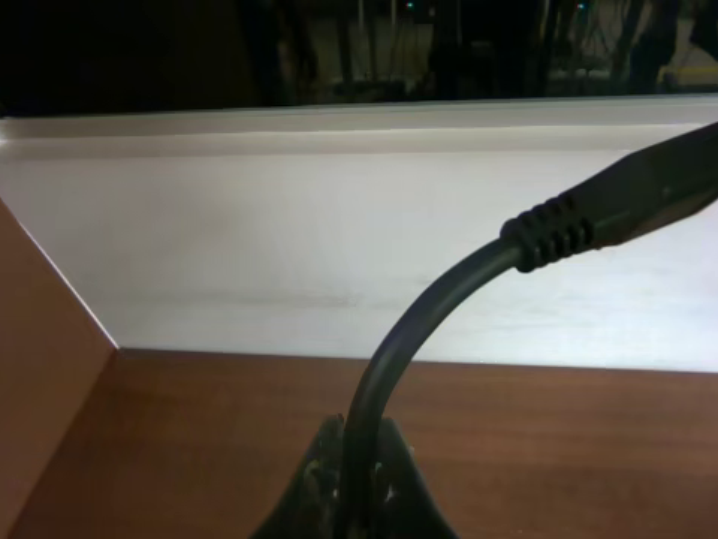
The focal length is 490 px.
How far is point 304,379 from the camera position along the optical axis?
74.3 cm

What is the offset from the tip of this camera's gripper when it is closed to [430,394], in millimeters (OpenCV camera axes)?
(102, 147, 606)

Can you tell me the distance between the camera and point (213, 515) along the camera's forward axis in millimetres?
608

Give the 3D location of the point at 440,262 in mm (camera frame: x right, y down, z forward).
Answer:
(101, -8, 602)

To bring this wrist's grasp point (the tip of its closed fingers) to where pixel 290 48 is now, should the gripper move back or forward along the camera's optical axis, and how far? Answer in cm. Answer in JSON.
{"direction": "forward", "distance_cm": 42.5}

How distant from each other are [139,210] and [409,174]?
336 millimetres

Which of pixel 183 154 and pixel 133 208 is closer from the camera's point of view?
pixel 183 154

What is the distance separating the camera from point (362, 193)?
54.6 cm

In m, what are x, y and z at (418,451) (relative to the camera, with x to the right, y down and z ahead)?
(0.078, 0.242, 0.642)

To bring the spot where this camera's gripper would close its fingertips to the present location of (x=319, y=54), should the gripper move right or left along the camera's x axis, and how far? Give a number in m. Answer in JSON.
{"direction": "left", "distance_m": 0.043}

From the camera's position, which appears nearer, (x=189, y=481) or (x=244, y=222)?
(x=244, y=222)

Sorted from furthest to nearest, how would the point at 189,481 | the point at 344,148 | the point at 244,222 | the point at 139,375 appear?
the point at 139,375 > the point at 189,481 > the point at 244,222 > the point at 344,148

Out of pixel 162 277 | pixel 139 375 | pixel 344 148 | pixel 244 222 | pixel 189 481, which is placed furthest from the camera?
pixel 139 375

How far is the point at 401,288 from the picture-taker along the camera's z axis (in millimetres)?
641

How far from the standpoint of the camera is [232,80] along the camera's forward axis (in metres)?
0.552

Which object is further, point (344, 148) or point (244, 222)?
point (244, 222)

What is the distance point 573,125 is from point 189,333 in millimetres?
616

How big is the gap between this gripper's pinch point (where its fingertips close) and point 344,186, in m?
0.465

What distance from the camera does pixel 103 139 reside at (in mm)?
539

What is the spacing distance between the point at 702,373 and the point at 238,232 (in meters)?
0.676

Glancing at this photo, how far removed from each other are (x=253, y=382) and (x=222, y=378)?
0.054m

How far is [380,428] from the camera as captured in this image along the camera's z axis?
0.085m

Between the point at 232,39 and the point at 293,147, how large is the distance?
0.447 feet

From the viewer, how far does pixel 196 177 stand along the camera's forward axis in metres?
0.558

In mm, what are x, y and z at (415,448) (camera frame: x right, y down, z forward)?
(75, 239, 646)

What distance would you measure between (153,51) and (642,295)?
65.0 cm

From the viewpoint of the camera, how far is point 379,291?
0.651 meters
